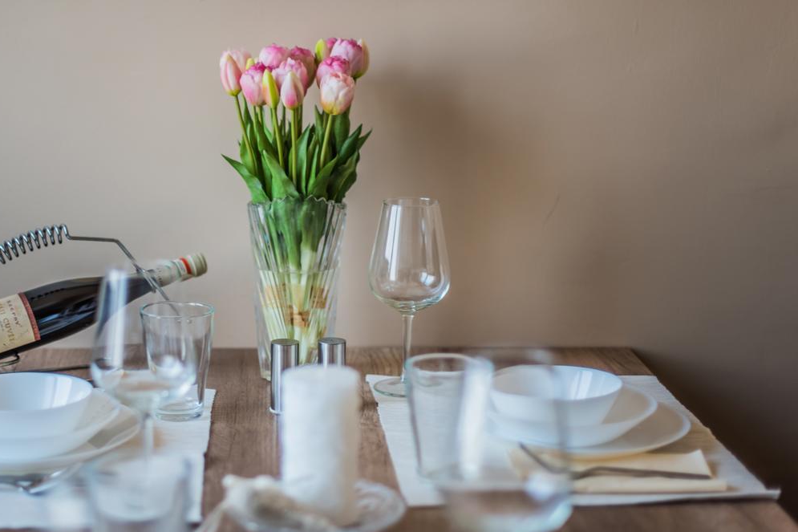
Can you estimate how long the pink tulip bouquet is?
0.34 metres end to end.
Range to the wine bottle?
That's 1.64 metres.
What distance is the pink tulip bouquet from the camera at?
It's roughly 1.54 metres from the lens.
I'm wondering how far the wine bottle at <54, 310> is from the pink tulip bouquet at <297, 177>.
I'd say 0.33 metres.
